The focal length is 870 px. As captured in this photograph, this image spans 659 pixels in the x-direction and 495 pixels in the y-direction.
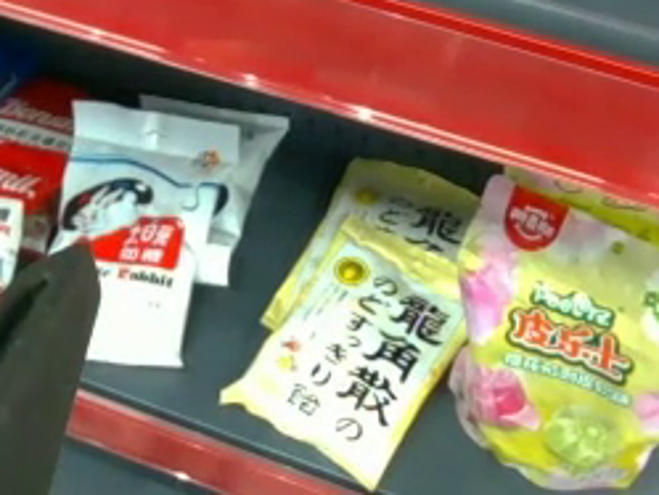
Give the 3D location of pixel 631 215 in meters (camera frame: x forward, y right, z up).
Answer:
(0.502, 0.177, 0.018)

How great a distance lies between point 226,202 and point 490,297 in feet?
0.879

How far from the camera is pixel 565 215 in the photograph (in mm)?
512

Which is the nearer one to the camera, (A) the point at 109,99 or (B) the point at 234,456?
(B) the point at 234,456

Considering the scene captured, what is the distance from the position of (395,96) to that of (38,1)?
0.414 ft

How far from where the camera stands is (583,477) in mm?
590

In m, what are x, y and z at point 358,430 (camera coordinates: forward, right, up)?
(0.614, 0.022, -0.132)

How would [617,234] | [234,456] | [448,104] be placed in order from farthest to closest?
[234,456] → [617,234] → [448,104]

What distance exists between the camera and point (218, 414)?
64.2 cm

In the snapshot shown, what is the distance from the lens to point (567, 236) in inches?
20.11

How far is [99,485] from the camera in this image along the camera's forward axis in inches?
40.55

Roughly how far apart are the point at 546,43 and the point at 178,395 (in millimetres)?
470

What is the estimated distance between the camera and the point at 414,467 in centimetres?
61.6

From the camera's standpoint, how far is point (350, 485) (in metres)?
0.609

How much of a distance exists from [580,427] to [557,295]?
99 millimetres

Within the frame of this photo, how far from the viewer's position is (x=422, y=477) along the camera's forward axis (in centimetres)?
61.3

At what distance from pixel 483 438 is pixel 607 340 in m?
0.145

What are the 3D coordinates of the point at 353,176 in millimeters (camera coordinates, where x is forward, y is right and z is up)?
(757, 22, 60)

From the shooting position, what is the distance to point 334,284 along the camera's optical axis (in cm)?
67.5

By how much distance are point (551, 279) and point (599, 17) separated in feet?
0.933

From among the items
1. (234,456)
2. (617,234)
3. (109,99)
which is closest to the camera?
(617,234)

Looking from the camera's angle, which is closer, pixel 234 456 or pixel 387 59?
pixel 387 59

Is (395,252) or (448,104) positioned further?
(395,252)
